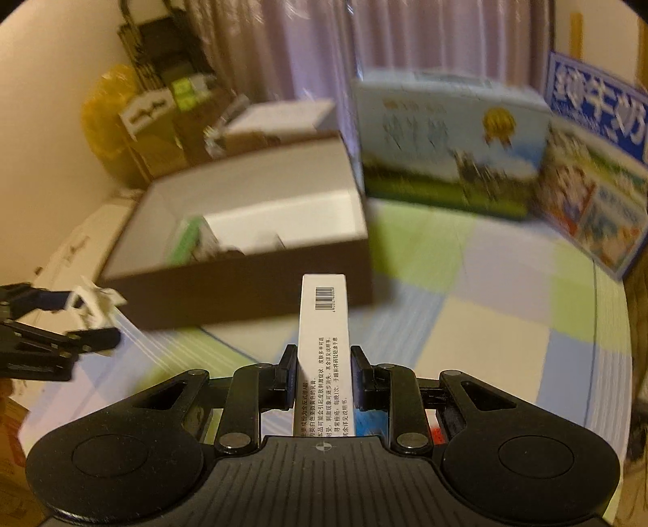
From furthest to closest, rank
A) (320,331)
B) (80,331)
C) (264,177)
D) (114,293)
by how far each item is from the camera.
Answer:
(264,177) → (114,293) → (80,331) → (320,331)

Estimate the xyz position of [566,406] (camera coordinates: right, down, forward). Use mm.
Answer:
(270, 140, 233)

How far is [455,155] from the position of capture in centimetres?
37.4

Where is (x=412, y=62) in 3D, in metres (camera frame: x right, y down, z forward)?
(0.382, -0.940, 1.015)

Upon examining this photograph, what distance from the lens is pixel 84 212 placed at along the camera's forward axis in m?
1.250

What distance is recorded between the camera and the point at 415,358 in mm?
314

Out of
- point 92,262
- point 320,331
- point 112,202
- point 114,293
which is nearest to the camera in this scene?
point 320,331

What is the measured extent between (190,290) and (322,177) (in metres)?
0.291

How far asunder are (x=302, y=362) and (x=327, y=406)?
2.4cm

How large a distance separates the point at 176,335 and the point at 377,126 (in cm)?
40.7

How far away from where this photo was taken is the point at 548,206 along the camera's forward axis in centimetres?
38.9

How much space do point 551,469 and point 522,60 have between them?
131.7 cm

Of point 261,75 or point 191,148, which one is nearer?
point 191,148

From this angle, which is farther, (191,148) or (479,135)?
(191,148)

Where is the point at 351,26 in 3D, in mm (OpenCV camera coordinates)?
(121, -1101, 963)

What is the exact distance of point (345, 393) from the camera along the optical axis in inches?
4.50

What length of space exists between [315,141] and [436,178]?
0.643 ft

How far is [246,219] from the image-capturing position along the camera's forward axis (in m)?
0.514

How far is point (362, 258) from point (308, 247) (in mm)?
55

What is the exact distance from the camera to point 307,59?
120.8 centimetres

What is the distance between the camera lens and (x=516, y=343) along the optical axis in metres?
0.297

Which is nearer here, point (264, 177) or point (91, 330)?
point (91, 330)

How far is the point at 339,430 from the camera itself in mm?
102
